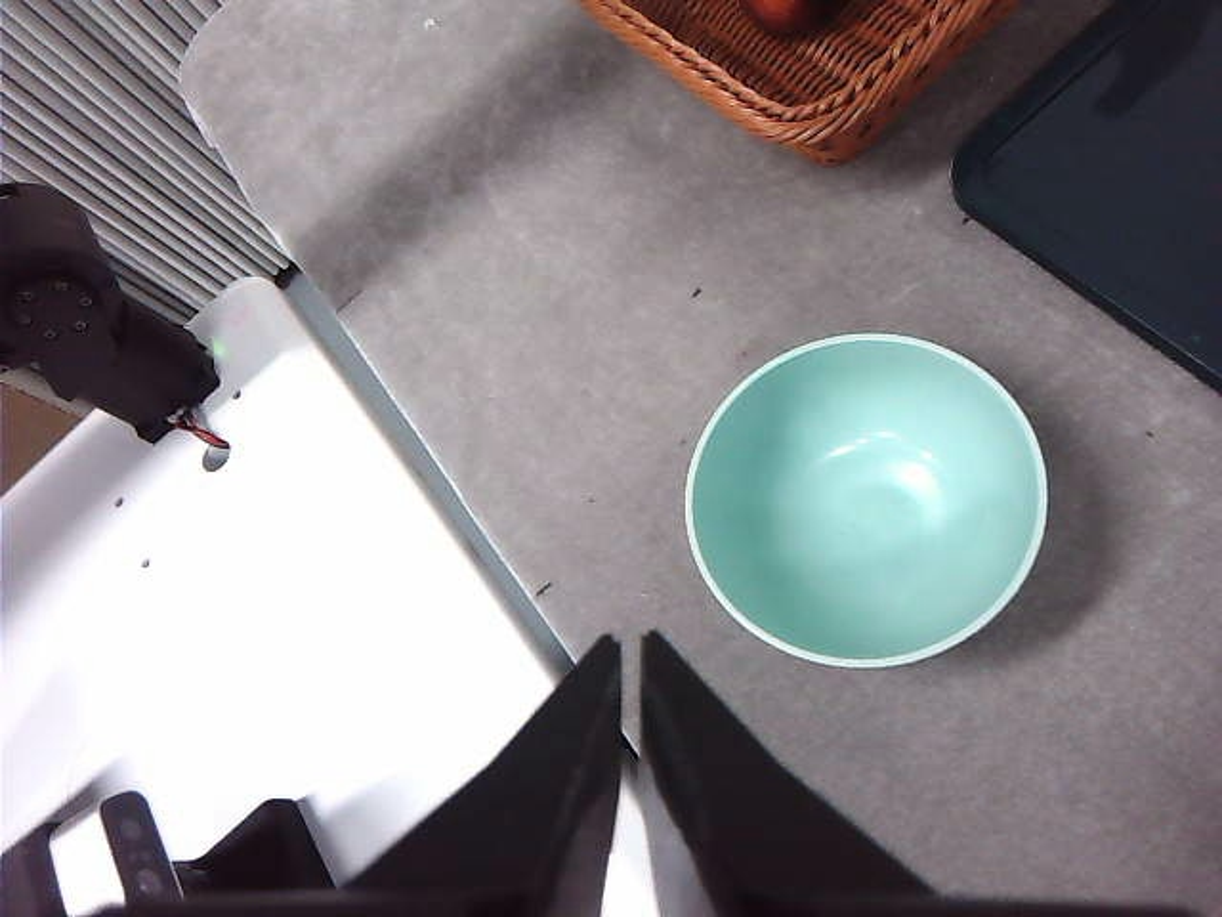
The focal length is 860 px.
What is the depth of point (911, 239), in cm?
38.2
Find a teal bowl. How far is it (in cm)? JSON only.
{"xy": [867, 482], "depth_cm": 34.6}
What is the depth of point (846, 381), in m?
0.331
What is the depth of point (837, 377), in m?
0.330
